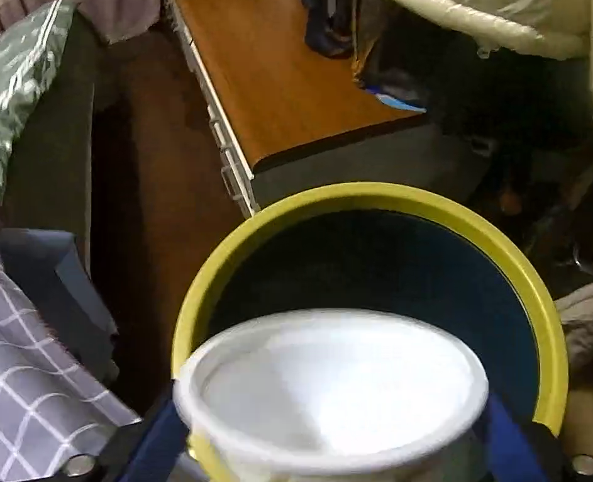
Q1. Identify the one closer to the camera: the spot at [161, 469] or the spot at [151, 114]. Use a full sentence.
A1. In the depth comparison of the spot at [161, 469] and the spot at [151, 114], the closer one is the spot at [161, 469].

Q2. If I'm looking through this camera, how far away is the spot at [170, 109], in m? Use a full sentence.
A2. The spot at [170, 109] lies at roughly 1.662 m from the camera.

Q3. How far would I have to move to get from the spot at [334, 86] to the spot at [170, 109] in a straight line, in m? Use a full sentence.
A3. As the crow flies, the spot at [334, 86] to the spot at [170, 109] is 1.321 m.

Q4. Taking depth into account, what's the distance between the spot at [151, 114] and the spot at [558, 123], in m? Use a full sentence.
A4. A straight line from the spot at [151, 114] to the spot at [558, 123] would be 1.707 m long.

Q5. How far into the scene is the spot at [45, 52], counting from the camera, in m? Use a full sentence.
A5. In camera coordinates, the spot at [45, 52] has a depth of 0.944 m.

